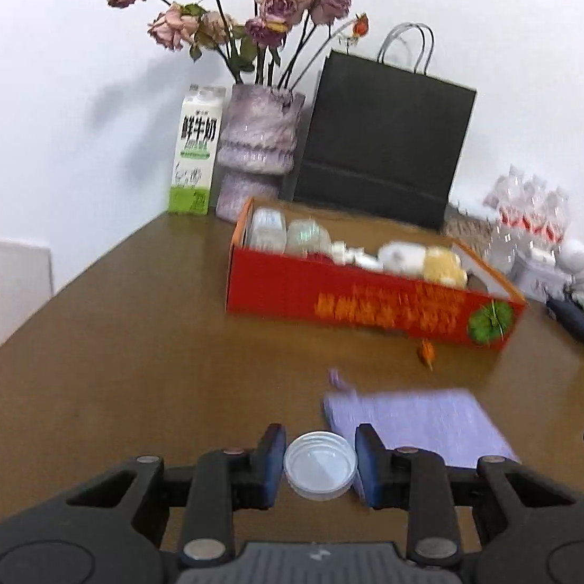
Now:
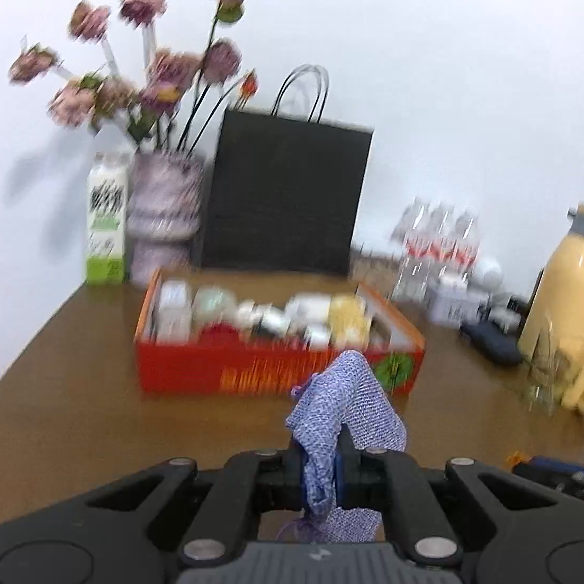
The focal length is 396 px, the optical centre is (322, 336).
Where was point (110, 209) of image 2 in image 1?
[201, 140]
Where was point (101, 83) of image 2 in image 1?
[204, 14]
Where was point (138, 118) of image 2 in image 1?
[239, 52]
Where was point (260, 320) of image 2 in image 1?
[353, 260]
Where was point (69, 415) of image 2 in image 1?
[143, 324]
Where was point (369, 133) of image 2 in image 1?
[473, 92]
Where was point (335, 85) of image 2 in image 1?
[440, 44]
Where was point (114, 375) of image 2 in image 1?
[196, 292]
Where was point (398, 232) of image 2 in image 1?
[491, 199]
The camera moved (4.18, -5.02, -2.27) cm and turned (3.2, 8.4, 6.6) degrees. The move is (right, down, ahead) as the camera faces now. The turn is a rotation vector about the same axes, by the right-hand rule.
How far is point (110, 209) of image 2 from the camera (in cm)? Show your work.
Match in image 1: (201, 140)
Lens distortion: too large to triangulate
Depth by eye ~ 58.4 cm
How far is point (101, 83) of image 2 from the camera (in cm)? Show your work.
Match in image 1: (204, 14)
Lens distortion: too large to triangulate
Depth by eye ~ 45.2 cm
